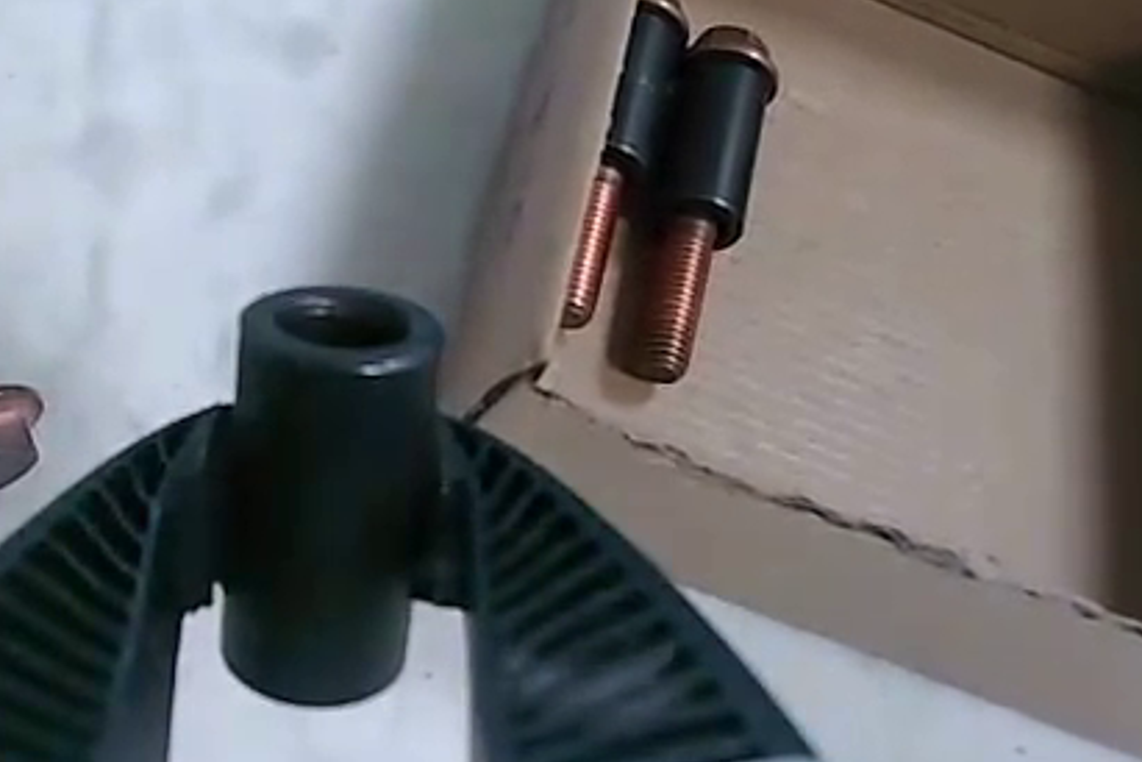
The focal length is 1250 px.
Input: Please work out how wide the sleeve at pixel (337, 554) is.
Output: 20mm
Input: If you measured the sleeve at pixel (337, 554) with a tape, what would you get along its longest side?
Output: 41mm
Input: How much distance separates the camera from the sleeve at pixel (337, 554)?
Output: 119mm
